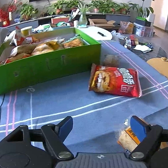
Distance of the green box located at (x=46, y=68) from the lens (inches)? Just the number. 9.0
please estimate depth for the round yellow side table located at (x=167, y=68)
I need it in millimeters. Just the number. 542
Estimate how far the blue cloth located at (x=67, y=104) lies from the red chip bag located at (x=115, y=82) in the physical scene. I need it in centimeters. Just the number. 9.1
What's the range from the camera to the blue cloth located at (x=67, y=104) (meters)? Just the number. 0.201
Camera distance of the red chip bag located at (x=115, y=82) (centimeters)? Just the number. 21.6
